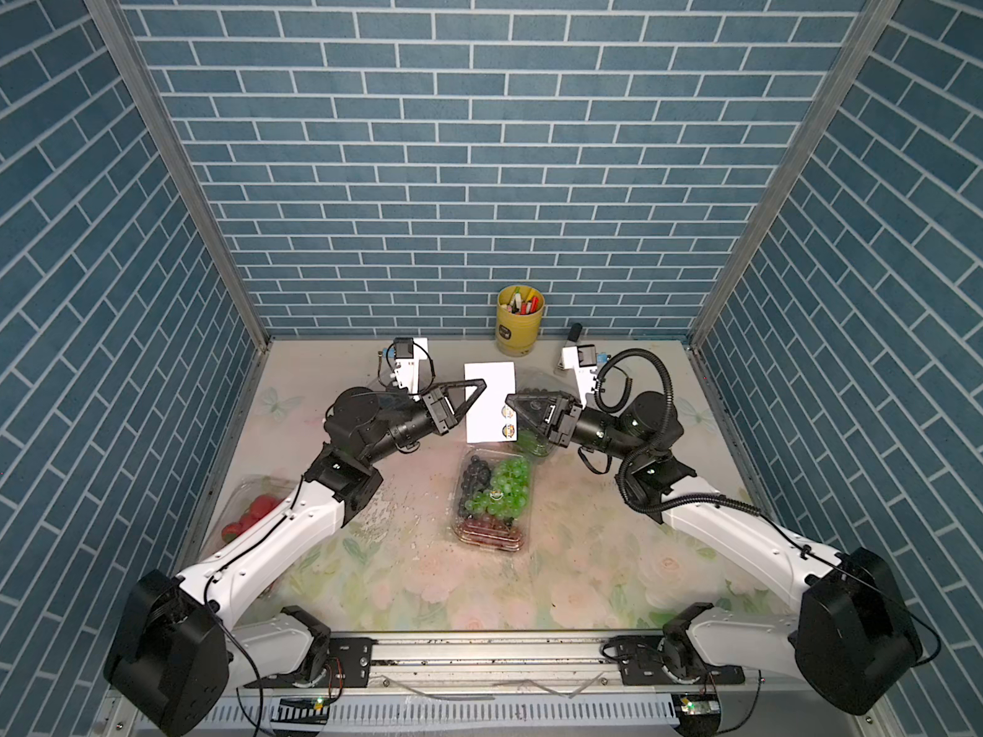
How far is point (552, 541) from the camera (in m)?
0.892
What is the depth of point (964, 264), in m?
0.600
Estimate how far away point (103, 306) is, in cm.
71.7
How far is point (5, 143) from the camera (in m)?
0.561
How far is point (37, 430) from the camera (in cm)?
60.3
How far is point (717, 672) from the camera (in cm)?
74.5
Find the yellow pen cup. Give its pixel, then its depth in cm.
(519, 314), 109.4 cm
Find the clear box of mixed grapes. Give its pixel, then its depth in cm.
(494, 488), 87.2 cm
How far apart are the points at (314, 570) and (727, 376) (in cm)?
105.6
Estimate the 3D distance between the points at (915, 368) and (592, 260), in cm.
61.1
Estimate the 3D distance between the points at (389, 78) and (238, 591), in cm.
81.2
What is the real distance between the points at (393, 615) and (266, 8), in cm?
102.3
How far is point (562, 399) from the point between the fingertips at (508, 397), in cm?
8.0
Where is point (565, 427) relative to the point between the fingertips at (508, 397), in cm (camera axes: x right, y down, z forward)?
7.3, 3.8, -5.7
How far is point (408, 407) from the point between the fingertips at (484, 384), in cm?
12.1
